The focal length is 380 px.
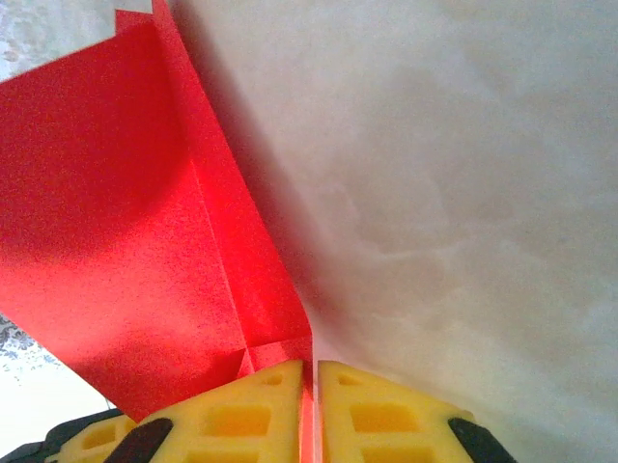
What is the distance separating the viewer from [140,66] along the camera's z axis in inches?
3.66

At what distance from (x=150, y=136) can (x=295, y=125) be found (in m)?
0.042

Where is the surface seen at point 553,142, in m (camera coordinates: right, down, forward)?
(0.031, -0.012, 0.048)

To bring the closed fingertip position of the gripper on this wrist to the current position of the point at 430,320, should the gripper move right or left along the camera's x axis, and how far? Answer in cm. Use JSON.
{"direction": "right", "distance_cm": 2.2}

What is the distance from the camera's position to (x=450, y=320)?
68mm

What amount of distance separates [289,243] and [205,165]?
3.0 centimetres

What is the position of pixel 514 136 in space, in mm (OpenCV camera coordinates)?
(28, -13, 51)

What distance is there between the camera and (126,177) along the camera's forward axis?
0.318ft

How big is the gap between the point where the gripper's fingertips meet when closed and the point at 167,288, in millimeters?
48

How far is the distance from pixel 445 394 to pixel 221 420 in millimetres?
43

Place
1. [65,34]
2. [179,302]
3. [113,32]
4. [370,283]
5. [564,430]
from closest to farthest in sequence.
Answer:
[564,430], [370,283], [179,302], [113,32], [65,34]

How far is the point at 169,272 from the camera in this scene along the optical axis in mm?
108

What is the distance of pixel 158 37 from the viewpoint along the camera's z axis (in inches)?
3.70

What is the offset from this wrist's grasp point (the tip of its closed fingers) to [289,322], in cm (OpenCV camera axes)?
(-0.6, -1.3, 0.2)

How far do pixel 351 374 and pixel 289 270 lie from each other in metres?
0.033

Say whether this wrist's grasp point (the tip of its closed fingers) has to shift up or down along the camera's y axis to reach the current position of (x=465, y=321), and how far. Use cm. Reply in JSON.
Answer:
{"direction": "up", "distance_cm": 2.0}

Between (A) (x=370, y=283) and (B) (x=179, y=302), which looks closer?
(A) (x=370, y=283)

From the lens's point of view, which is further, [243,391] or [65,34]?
[65,34]

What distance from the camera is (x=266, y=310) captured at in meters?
0.101

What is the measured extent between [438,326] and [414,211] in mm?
22

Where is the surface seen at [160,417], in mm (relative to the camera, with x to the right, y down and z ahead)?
(-25, 31, 64)

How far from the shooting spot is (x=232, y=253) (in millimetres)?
105

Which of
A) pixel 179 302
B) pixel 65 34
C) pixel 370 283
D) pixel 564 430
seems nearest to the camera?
pixel 564 430

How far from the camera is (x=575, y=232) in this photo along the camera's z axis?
4.9 cm

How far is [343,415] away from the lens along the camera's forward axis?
0.065m

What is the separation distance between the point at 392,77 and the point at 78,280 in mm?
87

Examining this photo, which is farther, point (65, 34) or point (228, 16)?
point (65, 34)
